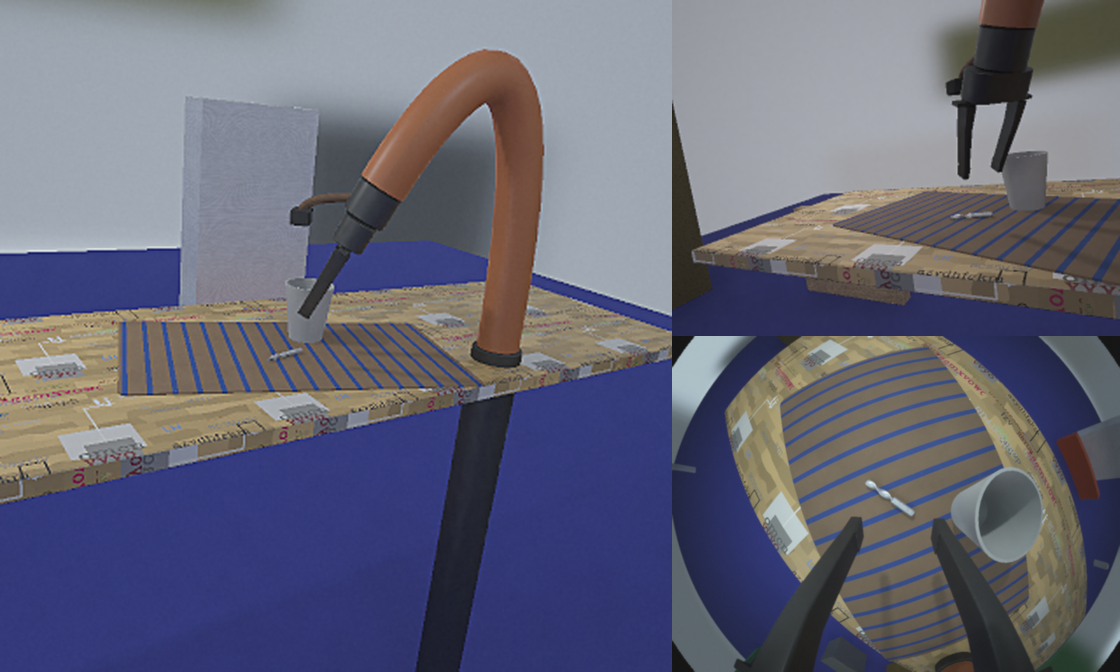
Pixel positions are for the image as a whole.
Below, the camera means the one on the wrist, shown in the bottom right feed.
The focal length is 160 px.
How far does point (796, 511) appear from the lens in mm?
221

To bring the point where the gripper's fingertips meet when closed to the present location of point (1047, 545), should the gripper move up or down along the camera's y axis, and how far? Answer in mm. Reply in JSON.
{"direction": "down", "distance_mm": 63}

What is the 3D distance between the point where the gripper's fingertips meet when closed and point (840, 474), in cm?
12.9

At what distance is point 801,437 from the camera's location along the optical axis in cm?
21.7

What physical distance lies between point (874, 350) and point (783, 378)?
0.208m

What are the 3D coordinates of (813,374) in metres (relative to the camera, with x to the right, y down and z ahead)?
(-0.163, -0.256, 0.219)

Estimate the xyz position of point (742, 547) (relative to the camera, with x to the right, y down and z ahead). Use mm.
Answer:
(-1541, 441, 1083)

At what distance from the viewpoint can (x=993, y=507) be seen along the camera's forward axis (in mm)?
198

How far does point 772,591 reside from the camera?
108.3 centimetres

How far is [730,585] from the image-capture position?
3.581ft

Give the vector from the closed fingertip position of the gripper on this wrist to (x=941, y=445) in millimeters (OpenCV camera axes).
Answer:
(64, -103, 81)

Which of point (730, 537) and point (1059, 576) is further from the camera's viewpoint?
point (730, 537)

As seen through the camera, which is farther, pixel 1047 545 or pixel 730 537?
pixel 730 537

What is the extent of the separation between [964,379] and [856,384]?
19.2cm

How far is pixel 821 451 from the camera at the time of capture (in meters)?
0.217

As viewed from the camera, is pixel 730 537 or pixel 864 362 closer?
pixel 864 362

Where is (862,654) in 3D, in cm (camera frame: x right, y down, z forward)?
(-31.3, 141.5, 105.0)

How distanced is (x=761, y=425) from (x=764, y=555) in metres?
1.412

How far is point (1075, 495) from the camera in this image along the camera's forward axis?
1.052m

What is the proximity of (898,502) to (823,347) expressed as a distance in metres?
0.389

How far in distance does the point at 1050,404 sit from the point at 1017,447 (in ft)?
7.027

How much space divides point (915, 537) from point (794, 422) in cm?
27.3

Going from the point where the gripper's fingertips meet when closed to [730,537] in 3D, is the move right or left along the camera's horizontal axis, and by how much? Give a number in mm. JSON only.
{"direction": "left", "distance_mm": 1800}

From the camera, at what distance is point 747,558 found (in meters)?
1.084

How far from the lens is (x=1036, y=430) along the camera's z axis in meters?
0.216
